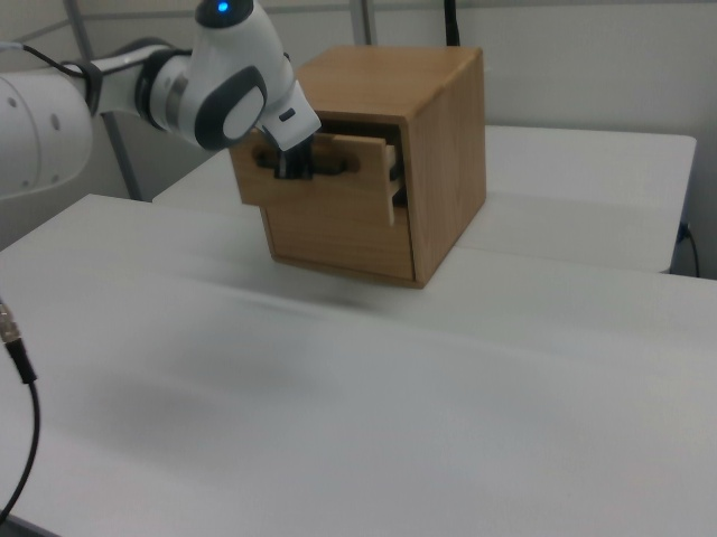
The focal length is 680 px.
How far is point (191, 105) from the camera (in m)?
0.77
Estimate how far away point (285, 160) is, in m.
0.98
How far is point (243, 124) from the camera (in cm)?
81.0
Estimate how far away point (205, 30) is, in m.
0.76
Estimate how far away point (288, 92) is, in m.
0.87
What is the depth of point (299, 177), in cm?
102.2
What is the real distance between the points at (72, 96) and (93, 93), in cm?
14.2
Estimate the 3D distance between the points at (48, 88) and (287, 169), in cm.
42.0
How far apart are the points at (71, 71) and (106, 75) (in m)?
0.05
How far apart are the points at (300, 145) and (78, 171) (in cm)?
40.1
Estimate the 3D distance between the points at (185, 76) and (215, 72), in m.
0.04
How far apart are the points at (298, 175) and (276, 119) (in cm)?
15.2
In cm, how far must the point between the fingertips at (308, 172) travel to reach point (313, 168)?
1.0
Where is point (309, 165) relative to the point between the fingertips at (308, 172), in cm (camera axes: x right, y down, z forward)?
0.3, -1.1, -1.0
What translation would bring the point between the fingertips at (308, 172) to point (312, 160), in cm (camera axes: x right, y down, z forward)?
0.7, -1.6, -2.2
